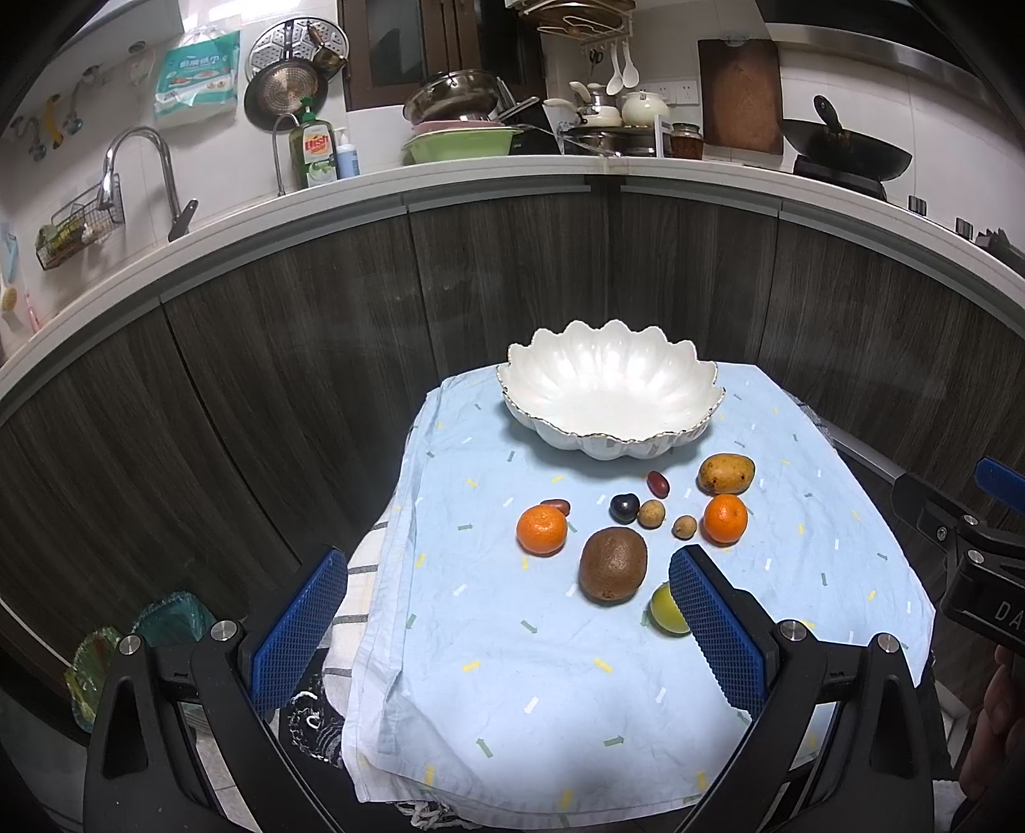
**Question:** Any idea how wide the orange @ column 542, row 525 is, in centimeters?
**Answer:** roughly 4.4cm

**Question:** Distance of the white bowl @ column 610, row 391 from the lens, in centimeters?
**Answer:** 54.3cm.

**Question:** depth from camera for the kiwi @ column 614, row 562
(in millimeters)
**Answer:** Around 283mm.

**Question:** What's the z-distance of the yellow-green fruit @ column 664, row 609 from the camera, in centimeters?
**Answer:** Somewhere near 25.8cm.

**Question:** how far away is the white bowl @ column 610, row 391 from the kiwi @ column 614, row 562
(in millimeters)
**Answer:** I get 311mm.

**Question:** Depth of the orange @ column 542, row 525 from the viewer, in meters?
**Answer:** Estimated at 0.336m.

